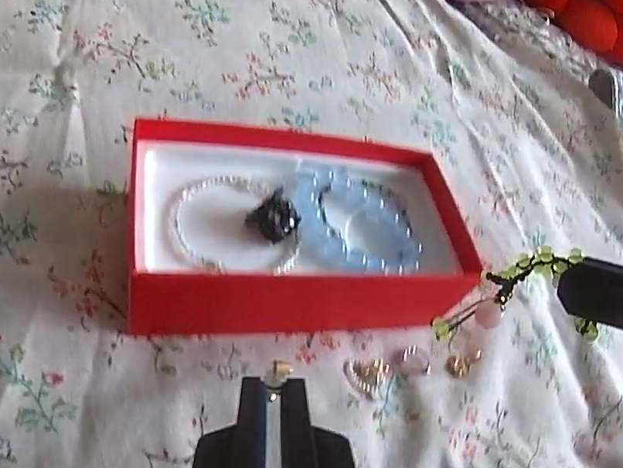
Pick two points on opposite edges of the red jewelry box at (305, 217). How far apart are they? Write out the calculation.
Real span ≈ 10.8 cm
Endpoints: (305, 332), (306, 134)
Apparent span = √((306 − 305)² + (332 − 134)²) = 198 px
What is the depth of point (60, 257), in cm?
22.8
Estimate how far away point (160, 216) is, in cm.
22.0
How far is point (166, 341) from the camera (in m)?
0.225
